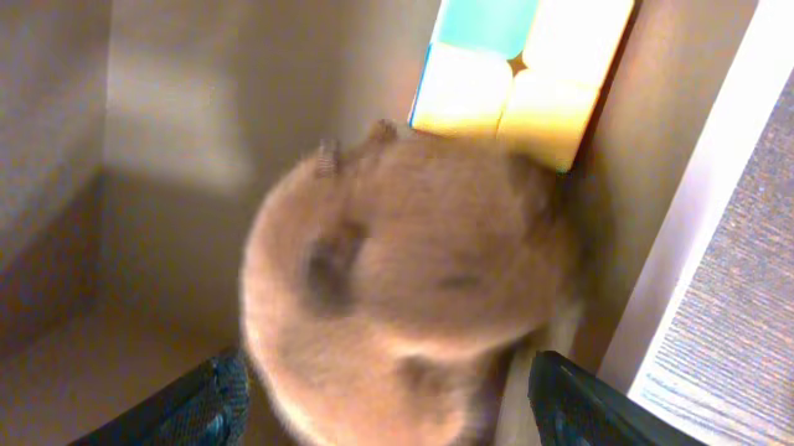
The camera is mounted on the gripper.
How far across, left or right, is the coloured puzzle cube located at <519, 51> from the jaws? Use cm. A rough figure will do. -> right by 4cm
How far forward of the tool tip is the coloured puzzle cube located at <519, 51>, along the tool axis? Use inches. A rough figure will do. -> about 2in
